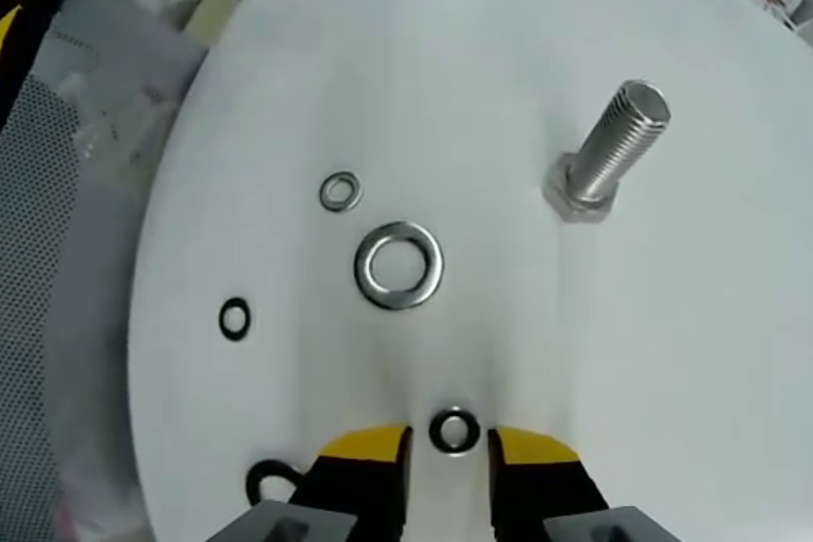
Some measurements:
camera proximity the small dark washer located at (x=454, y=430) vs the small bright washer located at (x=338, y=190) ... the small dark washer
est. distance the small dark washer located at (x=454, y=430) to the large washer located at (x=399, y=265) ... 6.8 cm
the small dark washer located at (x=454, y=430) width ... 1.9 cm
